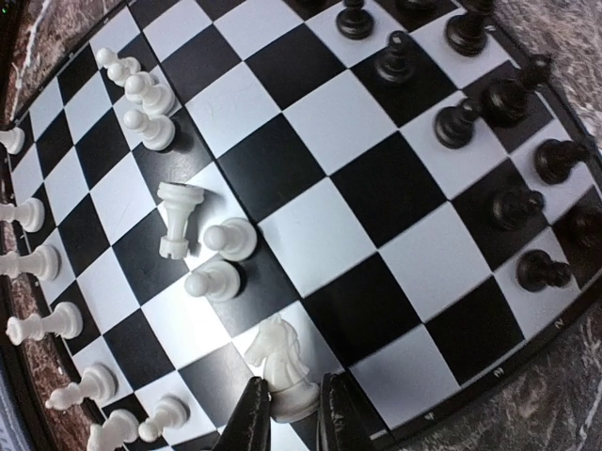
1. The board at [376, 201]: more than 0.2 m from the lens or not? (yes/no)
no
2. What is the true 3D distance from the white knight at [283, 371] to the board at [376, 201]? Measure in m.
Just about 0.065 m.
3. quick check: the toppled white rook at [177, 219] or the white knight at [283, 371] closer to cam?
It looks like the white knight is nearer.
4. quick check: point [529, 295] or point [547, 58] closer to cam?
Point [547, 58] is closer to the camera.
